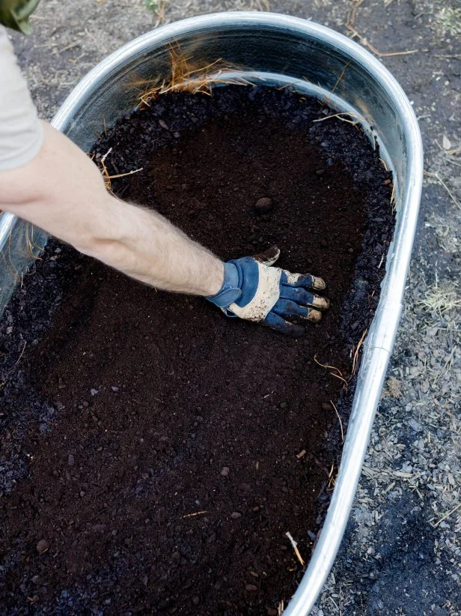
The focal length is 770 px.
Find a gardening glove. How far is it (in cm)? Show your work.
Position in the image: (269, 293)
Endpoints: (224, 281), (325, 309)
Span in the image = √((325 − 224)² + (309 − 281)²) = 105 px
Real span ≈ 19.0 cm
Distance = focal length × real span ÷ span in the image = 770 × 19.0 ÷ 105 = 139.3 cm
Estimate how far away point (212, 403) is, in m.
1.39
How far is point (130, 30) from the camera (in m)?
1.76
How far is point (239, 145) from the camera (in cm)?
154.8
